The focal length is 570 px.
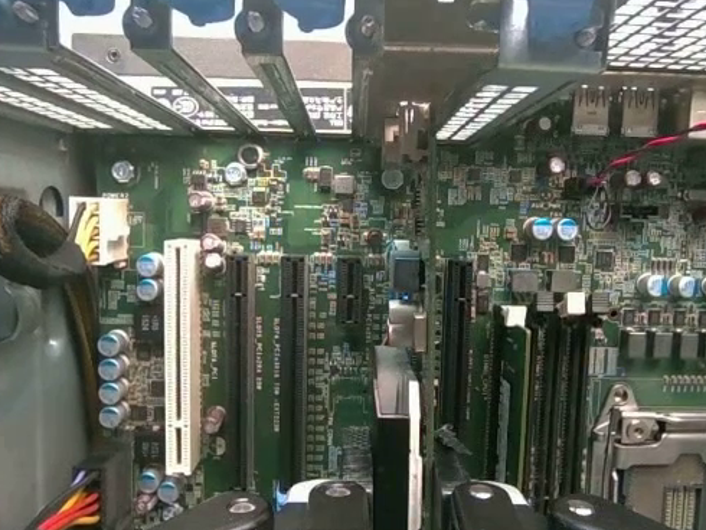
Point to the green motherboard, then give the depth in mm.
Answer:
(330,206), 215 mm

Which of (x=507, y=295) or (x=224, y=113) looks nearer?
(x=224, y=113)

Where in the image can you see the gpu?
[394,424]

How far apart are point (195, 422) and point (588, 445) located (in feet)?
0.500

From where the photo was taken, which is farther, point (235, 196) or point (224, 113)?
point (235, 196)

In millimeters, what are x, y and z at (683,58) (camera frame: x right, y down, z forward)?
(96, -60, 160)

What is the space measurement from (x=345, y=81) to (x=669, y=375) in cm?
17.1

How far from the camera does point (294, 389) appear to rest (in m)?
0.219

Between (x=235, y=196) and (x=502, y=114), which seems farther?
(x=235, y=196)

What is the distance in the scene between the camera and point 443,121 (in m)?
0.163

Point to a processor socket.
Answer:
[676, 473]

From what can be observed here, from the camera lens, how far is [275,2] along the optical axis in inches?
3.73

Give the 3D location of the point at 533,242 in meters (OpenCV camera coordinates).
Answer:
(0.069, -0.009, 0.216)

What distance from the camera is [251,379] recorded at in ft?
0.716

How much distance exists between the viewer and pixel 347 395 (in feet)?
0.722

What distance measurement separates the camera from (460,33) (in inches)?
4.00

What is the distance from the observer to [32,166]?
18.5 cm

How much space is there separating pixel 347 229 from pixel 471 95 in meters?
0.095

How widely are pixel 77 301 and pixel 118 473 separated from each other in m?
0.064

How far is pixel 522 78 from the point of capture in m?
0.112
